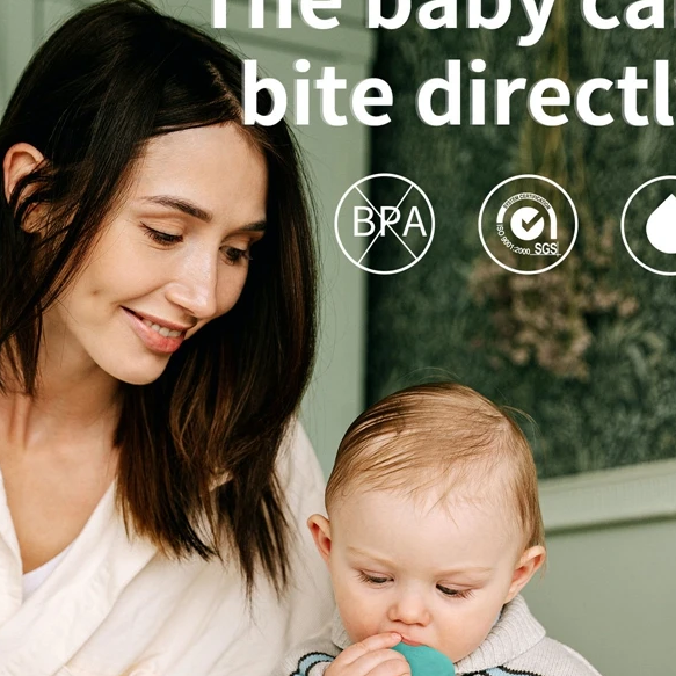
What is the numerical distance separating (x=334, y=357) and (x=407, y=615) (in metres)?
1.67

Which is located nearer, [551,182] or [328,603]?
[328,603]

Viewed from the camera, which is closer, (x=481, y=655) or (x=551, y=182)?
(x=481, y=655)

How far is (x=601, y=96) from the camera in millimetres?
2347

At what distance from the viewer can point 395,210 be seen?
2.93 metres

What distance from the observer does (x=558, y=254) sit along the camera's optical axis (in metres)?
2.34

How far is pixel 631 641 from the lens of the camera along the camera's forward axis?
2.12 m

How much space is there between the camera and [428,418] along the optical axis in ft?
4.12

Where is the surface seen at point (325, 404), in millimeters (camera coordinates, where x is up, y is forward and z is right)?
(-150, 2825, -29)

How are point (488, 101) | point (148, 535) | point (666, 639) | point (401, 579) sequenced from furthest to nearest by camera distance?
point (488, 101) > point (666, 639) > point (148, 535) > point (401, 579)

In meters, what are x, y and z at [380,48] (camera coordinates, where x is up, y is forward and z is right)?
(0.69, 2.97, 0.10)

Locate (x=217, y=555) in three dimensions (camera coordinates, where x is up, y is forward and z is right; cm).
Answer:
(-28, 160, -16)

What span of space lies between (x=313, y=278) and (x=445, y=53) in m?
1.32

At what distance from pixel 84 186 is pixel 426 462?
0.51 metres

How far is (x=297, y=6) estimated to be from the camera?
2.89 meters

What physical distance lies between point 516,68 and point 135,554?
1419mm

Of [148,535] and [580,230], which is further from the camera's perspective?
[580,230]

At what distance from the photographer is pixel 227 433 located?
5.16 feet

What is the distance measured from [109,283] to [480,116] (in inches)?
55.0

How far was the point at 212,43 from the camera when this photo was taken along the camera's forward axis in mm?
1525

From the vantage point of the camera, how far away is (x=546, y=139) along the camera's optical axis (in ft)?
7.93

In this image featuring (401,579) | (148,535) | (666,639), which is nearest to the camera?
(401,579)

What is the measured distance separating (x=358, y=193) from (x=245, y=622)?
4.66 feet
